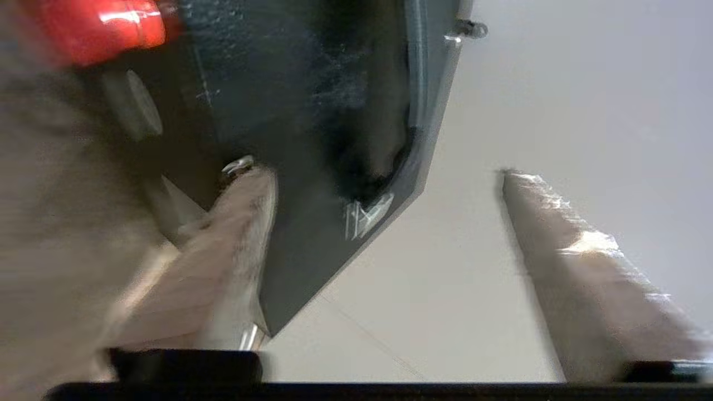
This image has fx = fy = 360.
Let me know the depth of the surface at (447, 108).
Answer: 40.5 cm
